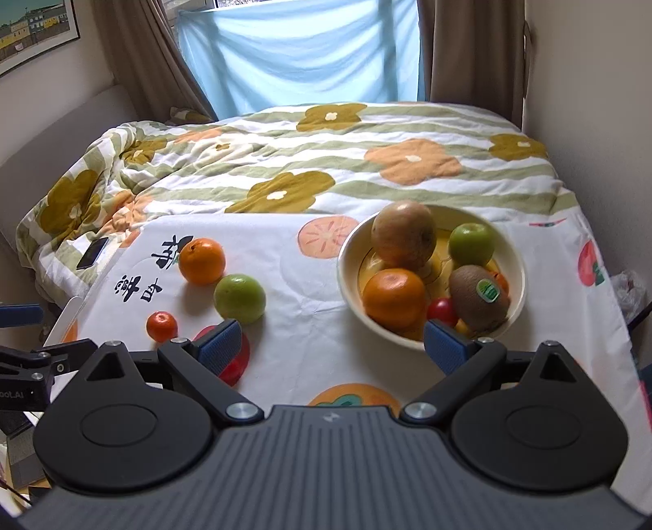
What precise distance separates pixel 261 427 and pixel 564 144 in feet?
4.222

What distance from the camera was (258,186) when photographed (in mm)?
888

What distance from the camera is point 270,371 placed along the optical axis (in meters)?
0.268

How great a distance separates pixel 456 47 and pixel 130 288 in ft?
4.840

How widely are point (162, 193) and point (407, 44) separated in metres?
1.331

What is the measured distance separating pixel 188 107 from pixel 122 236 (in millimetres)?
1118

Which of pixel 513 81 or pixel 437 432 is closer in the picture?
pixel 437 432

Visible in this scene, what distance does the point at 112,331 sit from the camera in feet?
1.039

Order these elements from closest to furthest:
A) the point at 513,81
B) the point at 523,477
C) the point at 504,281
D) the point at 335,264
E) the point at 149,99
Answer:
1. the point at 523,477
2. the point at 504,281
3. the point at 335,264
4. the point at 513,81
5. the point at 149,99

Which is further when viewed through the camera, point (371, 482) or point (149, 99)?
point (149, 99)

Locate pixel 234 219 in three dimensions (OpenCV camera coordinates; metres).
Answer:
(-0.145, -0.047, 0.450)

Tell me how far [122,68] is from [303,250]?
1.824m

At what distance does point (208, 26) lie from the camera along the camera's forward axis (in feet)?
4.062

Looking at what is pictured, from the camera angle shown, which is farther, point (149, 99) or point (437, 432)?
point (149, 99)

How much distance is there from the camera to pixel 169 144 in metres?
1.161

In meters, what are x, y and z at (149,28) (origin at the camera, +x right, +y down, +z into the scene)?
(-0.980, -1.207, 1.094)

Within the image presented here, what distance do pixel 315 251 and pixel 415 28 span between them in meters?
1.442

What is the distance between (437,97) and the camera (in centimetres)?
128.2

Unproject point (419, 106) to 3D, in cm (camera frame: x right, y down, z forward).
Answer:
(36.0, -57.7, 108.4)

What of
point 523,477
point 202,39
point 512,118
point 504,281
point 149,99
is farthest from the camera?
point 149,99

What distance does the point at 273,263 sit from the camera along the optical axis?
0.372 m

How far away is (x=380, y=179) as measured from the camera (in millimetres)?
795

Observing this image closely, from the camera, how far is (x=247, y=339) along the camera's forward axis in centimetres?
29.7
